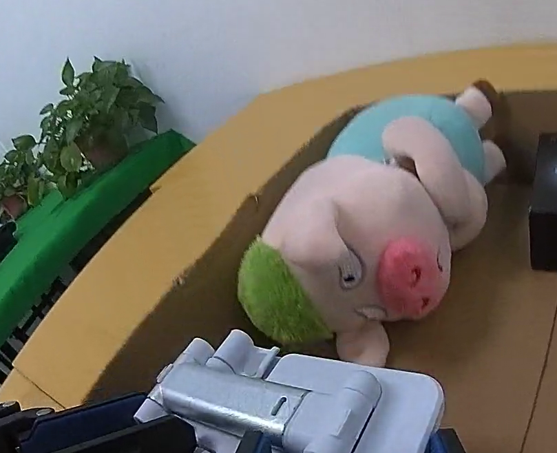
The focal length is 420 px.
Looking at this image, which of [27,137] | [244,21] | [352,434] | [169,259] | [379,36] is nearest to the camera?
[352,434]

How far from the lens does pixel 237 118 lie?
872 millimetres

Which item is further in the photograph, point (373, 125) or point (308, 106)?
point (308, 106)

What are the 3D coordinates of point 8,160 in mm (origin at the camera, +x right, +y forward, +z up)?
(-1344, 1793, 408)

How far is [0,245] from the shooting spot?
4.166 ft

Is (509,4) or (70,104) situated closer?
(509,4)

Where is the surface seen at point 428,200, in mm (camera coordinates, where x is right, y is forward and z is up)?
(70, 193, 14)

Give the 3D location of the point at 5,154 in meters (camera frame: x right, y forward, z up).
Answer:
(-1.387, 1.821, 0.450)

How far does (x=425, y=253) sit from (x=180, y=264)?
0.307 m

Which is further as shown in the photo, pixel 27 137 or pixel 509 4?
pixel 27 137

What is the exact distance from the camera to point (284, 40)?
2.859 ft

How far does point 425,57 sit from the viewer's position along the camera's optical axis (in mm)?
711

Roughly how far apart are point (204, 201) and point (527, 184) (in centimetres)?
39.2

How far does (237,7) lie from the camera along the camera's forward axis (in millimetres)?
867

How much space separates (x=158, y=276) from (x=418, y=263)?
0.327 meters

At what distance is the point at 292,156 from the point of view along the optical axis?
29.2 cm

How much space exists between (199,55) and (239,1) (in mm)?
197

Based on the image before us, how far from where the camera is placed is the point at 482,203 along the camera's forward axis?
0.218 meters

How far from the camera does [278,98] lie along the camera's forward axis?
864 mm

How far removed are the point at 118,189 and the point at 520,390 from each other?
43.15 inches

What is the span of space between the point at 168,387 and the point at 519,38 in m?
0.762

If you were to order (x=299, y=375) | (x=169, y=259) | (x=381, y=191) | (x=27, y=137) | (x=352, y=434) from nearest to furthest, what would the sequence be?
(x=352, y=434) < (x=299, y=375) < (x=381, y=191) < (x=169, y=259) < (x=27, y=137)

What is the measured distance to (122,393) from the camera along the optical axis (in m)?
0.191
